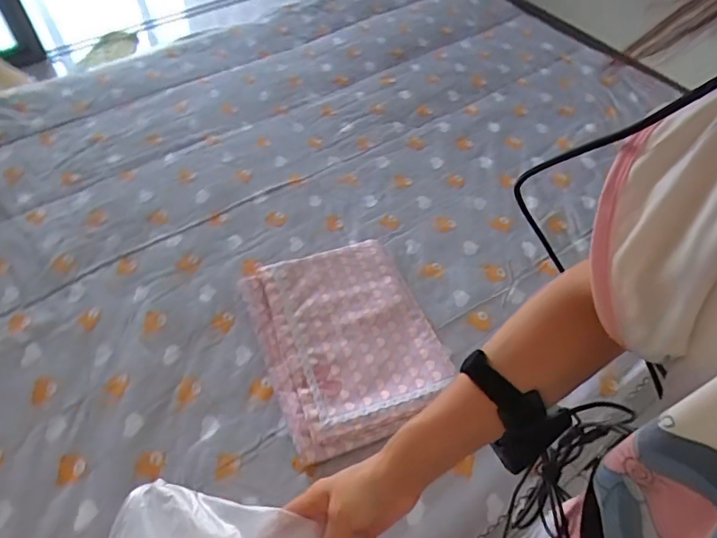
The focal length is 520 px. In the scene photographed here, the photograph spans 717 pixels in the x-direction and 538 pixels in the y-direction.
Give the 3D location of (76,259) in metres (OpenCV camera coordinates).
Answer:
(-0.564, -0.018, 1.031)

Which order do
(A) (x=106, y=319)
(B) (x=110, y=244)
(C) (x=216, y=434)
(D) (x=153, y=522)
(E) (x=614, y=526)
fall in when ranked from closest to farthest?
(E) (x=614, y=526)
(D) (x=153, y=522)
(C) (x=216, y=434)
(A) (x=106, y=319)
(B) (x=110, y=244)

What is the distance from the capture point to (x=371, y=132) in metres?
1.29

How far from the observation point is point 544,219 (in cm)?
112.4

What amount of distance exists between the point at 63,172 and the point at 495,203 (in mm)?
972

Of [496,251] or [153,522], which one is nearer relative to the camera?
[153,522]

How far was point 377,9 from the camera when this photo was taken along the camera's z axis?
1.68 m

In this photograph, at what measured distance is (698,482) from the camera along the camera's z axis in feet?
0.95

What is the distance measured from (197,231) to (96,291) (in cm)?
22.5

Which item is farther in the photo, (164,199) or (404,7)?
(404,7)

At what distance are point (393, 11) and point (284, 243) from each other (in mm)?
1003

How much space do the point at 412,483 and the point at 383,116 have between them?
42.46 inches

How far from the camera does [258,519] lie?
453 millimetres

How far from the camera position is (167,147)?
1.21 metres

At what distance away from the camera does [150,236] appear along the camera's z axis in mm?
1069

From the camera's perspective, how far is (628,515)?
341 millimetres

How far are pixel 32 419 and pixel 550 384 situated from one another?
81.6 cm

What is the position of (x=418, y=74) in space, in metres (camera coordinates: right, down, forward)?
(0.166, -0.542, 1.434)

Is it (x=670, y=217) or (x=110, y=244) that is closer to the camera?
(x=670, y=217)

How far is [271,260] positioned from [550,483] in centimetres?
64.8

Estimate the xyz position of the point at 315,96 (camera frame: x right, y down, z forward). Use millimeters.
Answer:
(-114, -459, 1374)

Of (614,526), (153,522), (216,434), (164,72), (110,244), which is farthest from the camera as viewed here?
(164,72)

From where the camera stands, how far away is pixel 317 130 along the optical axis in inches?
51.02
